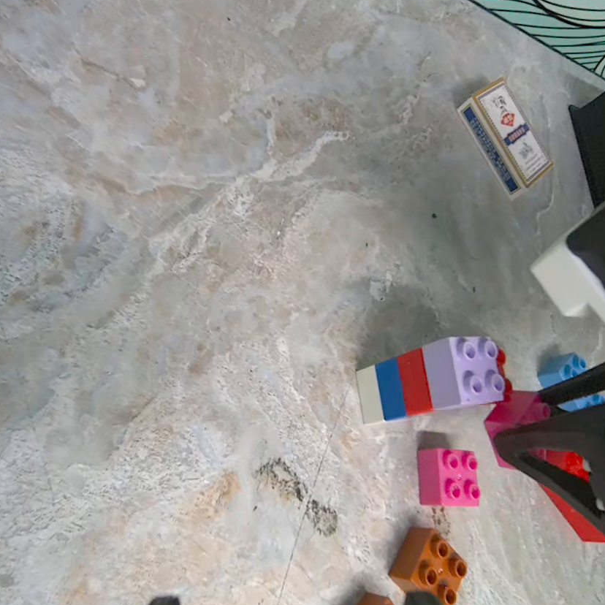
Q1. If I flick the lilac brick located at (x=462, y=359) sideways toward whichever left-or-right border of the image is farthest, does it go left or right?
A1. left

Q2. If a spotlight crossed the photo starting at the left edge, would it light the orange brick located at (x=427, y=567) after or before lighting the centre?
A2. after

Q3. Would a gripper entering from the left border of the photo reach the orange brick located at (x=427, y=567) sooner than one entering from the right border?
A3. no

